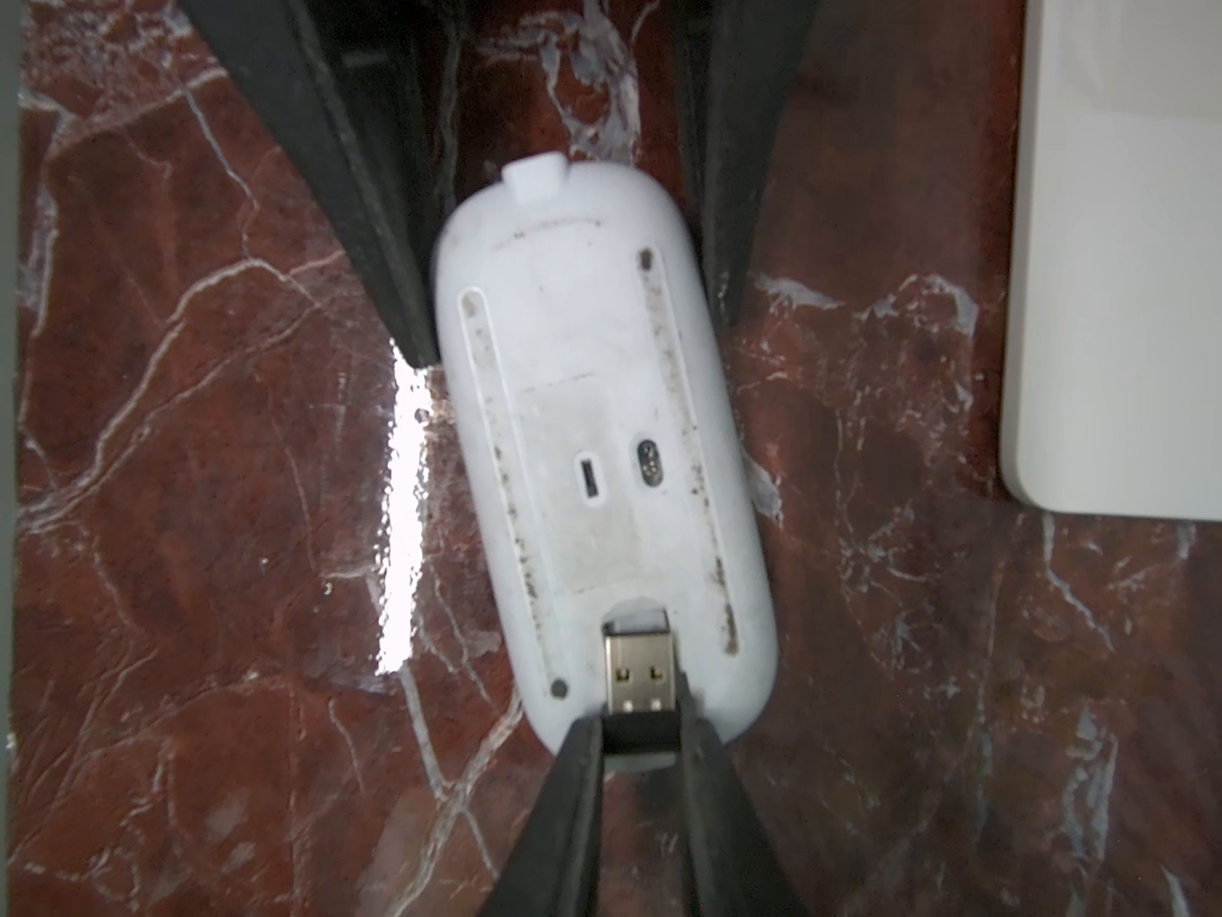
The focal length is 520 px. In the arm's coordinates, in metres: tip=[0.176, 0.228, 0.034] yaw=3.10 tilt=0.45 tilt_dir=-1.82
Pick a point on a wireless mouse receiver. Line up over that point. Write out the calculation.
Wireless mouse receiver: at (638, 675)
Where the gripper would land: (642, 744)
Error right in the image ≈ -0.001 m
Error up in the image ≈ 0.014 m
Image right, in the arm's axes = (cos(yaw), sin(yaw)) = (cos(3.10), sin(3.10)) = (-0.999, 0.042)
Image up, in the arm's axes = (-sin(yaw), cos(yaw)) = (-0.042, -0.999)
Move = error right * image right + error up * image up = -0.001 * (-0.999, 0.042) + 0.014 * (-0.042, -0.999) = (0.000, -0.014) m
Target = tip + move = (0.176, 0.228) + (0.000, -0.014) = (0.176, 0.214) m
Length of the move = sqrt(0.000^2 + (-0.014)^2) = 0.014 m
Lined up already (within 0.02 m)? 0.014 < 0.02, so yes
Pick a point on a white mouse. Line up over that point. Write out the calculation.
White mouse: at (593, 380)
Where the gripper would land: (642, 744)
Error right in the image ≈ -0.010 m
Error up in the image ≈ 0.063 m
Image right, in the arm's axes = (cos(yaw), sin(yaw)) = (cos(3.10), sin(3.10)) = (-0.999, 0.042)
Image up, in the arm's axes = (-sin(yaw), cos(yaw)) = (-0.042, -0.999)
Move = error right * image right + error up * image up = -0.010 * (-0.999, 0.042) + 0.063 * (-0.042, -0.999) = (0.007, -0.063) m
Target = tip + move = (0.176, 0.228) + (0.007, -0.063) = (0.183, 0.165) m
Length of the move = sqrt(0.007^2 + (-0.063)^2) = 0.063 m
Lined up already (within 0.02 m)? 0.063 >= 0.02, so no
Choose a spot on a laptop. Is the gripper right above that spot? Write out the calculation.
Laptop: at (1203, 317)
Where the gripper would land: (642, 744)
Error right in the image ≈ 0.131 m
Error up in the image ≈ 0.081 m
Image right, in the arm's axes = (cos(yaw), sin(yaw)) = (cos(3.10), sin(3.10)) = (-0.999, 0.042)
Image up, in the arm's axes = (-sin(yaw), cos(yaw)) = (-0.042, -0.999)
Move = error right * image right + error up * image up = 0.131 * (-0.999, 0.042) + 0.081 * (-0.042, -0.999) = (-0.134, -0.075) m
Target = tip + move = (0.176, 0.228) + (-0.134, -0.075) = (0.042, 0.153) m
Length of the move = sqrt((-0.134)^2 + (-0.075)^2) = 0.154 m
Lined up (within 0.02 m)? 0.154 >= 0.02, so no
